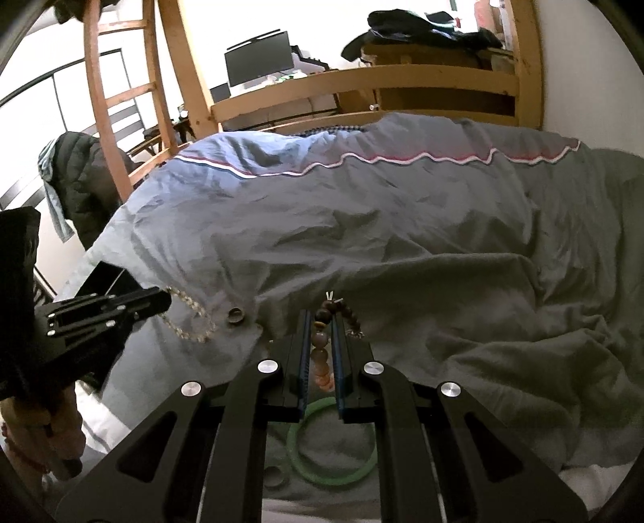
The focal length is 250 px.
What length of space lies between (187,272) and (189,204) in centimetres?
19.5

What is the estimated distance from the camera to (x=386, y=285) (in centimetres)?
21.3

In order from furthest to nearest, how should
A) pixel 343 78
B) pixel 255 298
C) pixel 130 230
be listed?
1. pixel 343 78
2. pixel 130 230
3. pixel 255 298

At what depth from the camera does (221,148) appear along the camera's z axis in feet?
1.653

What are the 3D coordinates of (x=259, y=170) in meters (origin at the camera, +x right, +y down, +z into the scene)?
(-0.134, -0.191, 0.494)

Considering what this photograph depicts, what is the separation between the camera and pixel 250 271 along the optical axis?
276 mm

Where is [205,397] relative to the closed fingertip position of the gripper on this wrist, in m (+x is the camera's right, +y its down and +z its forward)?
(-0.035, 0.004, -0.070)

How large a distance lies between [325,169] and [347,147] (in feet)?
0.236

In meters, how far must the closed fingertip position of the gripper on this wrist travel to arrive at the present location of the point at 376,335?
0.091

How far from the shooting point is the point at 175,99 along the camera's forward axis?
165.7 centimetres

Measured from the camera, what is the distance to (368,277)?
0.704 ft

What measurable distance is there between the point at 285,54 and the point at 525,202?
176.7 centimetres

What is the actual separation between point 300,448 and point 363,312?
0.130m

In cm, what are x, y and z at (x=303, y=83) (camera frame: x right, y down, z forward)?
(-5.5, -51.1, 58.6)

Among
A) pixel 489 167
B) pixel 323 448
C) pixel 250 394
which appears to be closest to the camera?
pixel 250 394

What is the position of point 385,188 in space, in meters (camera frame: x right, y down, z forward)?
(0.087, -0.099, 0.327)

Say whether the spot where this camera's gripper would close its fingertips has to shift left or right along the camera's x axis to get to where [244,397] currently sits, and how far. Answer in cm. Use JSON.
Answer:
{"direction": "left", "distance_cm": 2.3}

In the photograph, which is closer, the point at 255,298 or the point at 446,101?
the point at 255,298

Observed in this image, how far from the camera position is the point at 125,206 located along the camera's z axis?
40.5cm

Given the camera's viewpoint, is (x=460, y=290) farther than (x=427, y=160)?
No

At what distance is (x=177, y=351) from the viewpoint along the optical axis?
0.221 metres

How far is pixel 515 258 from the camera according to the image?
0.626ft

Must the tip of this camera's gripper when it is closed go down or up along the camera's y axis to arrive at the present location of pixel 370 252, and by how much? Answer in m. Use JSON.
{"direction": "up", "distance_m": 0.045}

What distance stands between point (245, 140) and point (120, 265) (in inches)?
15.21

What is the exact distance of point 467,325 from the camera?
0.185 metres

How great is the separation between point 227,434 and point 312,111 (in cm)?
199.4

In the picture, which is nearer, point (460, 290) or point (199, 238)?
point (460, 290)
